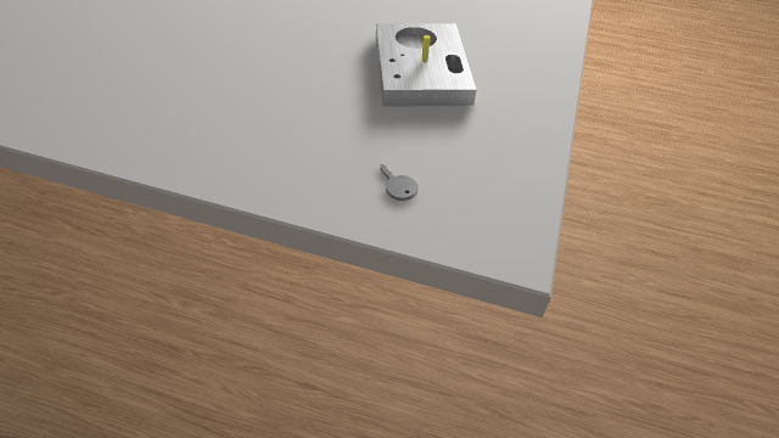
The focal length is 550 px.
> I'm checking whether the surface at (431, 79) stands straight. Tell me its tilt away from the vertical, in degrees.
90 degrees
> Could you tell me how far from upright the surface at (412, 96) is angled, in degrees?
1 degree
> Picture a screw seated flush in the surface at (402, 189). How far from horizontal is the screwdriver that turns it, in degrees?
89 degrees
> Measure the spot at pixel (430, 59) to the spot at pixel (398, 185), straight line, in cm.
17.7 centimetres
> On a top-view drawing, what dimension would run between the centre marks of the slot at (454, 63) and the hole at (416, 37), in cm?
6.2 centimetres
